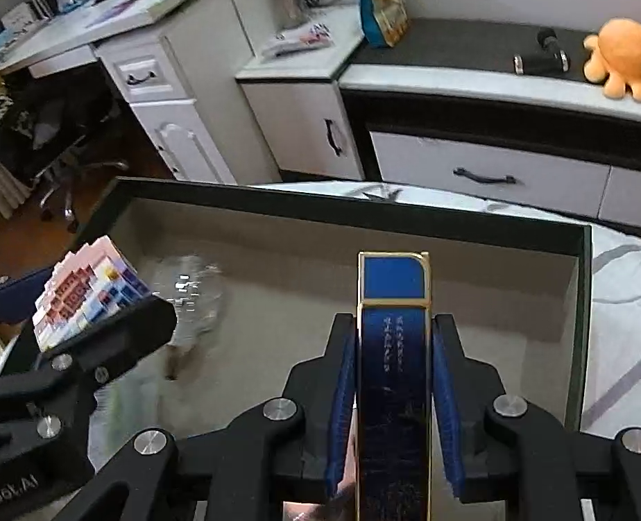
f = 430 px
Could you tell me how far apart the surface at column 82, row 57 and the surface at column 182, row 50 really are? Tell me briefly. 39.7 cm or so.
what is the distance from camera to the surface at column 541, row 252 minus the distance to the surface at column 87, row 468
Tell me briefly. by 8.0 cm
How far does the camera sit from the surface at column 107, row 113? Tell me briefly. Its depth is about 156.6 cm.
